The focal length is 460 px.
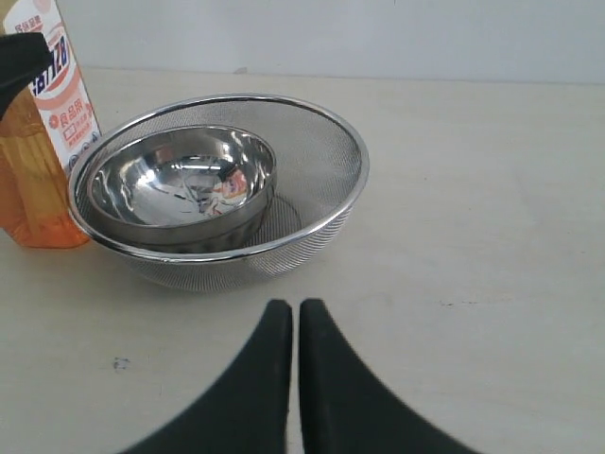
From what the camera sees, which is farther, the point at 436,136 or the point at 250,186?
the point at 436,136

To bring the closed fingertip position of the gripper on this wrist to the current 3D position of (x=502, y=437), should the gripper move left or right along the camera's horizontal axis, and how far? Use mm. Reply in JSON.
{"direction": "right", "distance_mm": 112}

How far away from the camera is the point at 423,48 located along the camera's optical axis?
62.7cm

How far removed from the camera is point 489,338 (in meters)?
0.311

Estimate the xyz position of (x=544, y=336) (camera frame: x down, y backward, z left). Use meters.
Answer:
(0.086, -0.311, -0.162)

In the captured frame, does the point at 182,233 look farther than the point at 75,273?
No

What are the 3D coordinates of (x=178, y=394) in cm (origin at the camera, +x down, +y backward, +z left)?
(11.5, -28.7, 7.5)

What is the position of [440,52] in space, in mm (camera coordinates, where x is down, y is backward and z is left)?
(-206, -628, -188)

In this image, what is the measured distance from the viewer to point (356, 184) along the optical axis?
1.035ft

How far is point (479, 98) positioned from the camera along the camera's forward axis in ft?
1.958

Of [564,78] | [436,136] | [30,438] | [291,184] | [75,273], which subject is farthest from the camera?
[564,78]

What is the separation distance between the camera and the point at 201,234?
31.6cm

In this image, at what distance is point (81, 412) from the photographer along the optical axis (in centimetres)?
28.0

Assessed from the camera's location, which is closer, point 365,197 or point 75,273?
point 75,273

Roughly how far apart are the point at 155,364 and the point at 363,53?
1.622ft

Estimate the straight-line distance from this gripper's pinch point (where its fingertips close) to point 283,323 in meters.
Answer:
0.020

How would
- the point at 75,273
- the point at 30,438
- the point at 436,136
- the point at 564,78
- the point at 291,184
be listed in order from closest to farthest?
the point at 30,438 → the point at 75,273 → the point at 291,184 → the point at 436,136 → the point at 564,78

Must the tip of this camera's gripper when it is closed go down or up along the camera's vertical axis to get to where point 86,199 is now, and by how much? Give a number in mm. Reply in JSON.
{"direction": "up", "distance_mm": 37}

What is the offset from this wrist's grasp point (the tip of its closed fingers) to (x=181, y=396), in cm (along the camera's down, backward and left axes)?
(8.4, -16.5, 7.2)

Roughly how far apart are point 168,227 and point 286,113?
170 millimetres

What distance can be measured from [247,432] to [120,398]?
26.1cm

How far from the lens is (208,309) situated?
33.8 cm

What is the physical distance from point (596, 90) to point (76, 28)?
0.716 m

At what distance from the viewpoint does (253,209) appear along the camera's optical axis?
0.337m

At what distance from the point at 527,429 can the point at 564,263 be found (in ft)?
0.496

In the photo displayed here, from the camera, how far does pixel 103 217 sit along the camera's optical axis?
0.317 meters

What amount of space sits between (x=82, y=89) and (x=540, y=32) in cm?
54.1
